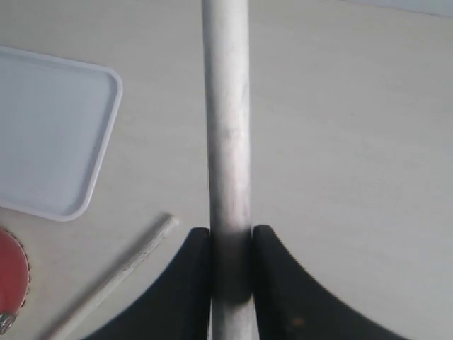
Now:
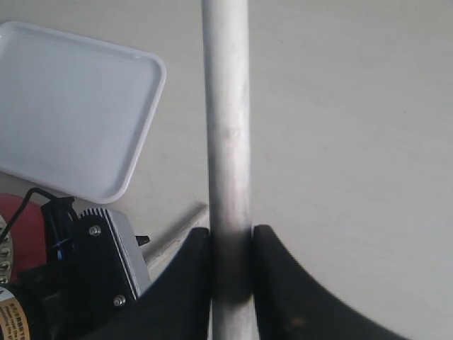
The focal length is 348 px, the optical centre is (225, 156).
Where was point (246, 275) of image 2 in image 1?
on the gripper
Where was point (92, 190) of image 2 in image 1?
[53, 209]
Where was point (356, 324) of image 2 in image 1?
on the gripper
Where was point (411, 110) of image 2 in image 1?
[358, 110]
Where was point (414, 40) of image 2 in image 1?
[357, 45]
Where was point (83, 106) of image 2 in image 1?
[39, 123]
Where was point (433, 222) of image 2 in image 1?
[384, 215]
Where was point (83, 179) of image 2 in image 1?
[43, 198]
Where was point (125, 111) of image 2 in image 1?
[83, 126]
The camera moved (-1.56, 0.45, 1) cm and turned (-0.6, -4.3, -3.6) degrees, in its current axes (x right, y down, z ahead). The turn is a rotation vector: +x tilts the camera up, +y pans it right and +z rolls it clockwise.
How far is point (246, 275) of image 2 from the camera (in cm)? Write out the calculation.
Same point in image 1: it moves with the camera, so can't triangulate
Estimated depth ≈ 10.6 cm
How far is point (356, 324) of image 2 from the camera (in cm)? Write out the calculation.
Same point in image 1: it moves with the camera, so can't triangulate
Estimated depth ≈ 6.4 cm
